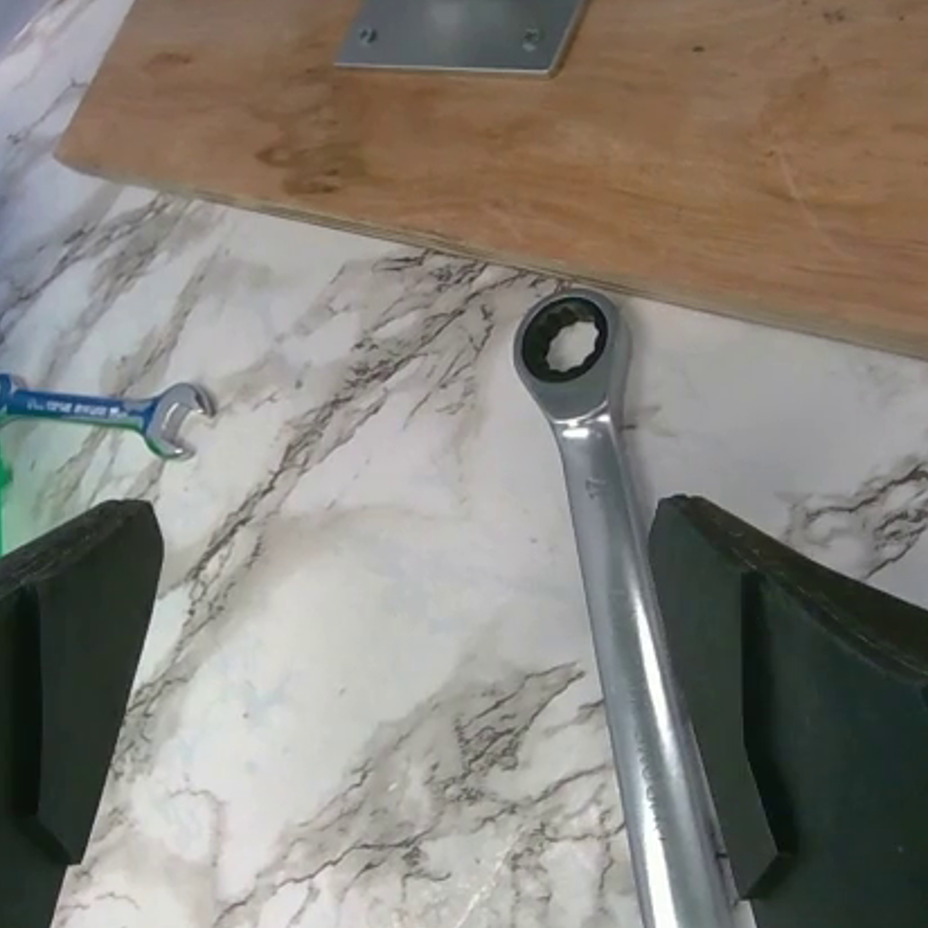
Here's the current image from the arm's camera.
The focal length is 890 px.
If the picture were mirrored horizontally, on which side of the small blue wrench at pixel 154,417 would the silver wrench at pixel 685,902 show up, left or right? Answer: left
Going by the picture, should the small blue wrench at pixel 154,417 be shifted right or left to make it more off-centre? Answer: left
